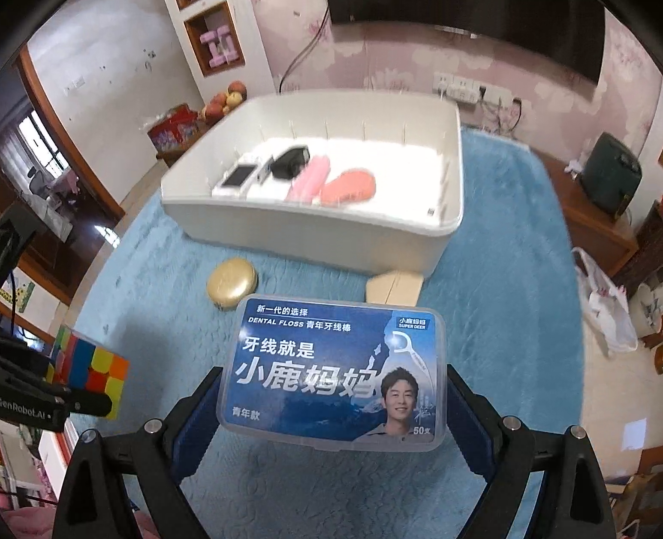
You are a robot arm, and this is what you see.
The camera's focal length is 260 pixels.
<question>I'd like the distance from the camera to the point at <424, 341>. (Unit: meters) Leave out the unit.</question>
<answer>0.097</answer>
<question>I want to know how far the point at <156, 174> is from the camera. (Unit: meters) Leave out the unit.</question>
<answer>1.890</answer>
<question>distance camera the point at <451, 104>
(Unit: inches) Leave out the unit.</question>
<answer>10.3</answer>
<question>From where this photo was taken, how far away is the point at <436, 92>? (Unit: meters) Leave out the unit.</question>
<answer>0.879</answer>
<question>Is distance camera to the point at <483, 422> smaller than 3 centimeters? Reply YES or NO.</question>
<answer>NO.</answer>
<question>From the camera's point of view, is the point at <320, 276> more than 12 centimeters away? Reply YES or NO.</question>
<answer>YES.</answer>
